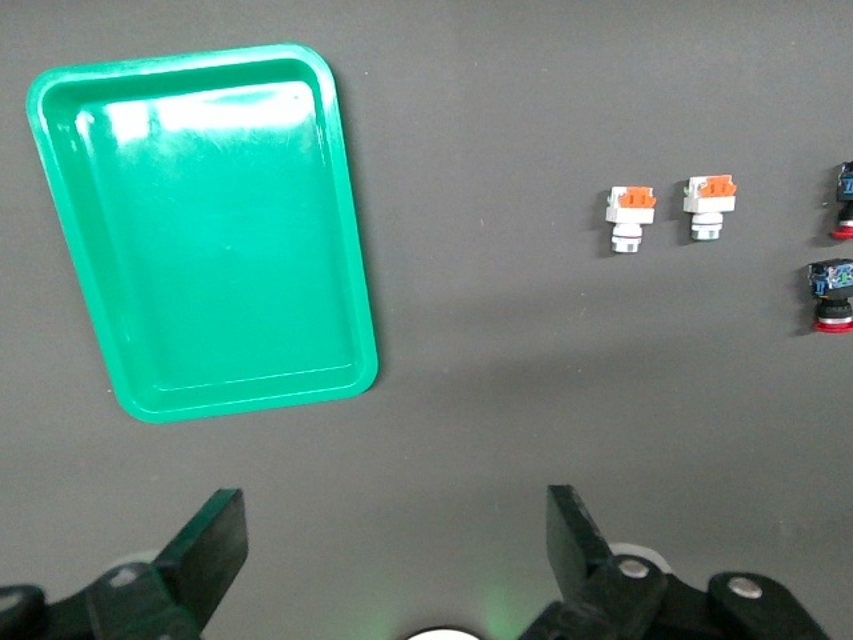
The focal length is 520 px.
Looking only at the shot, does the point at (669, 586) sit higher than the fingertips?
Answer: No.
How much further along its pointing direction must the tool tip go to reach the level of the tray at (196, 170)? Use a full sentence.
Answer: Only counting the approach direction, the tray at (196, 170) is forward of the fingertip plane by 33.7 centimetres.
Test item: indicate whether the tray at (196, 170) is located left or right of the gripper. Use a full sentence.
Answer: The lateral correction needed for the tray at (196, 170) is to the left.
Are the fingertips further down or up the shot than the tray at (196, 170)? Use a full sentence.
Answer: The fingertips are further down in the shot.
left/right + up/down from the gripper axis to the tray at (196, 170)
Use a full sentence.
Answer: To line the gripper up with the tray at (196, 170) in its own frame, it should move 21.1 centimetres left and 18.0 centimetres up.
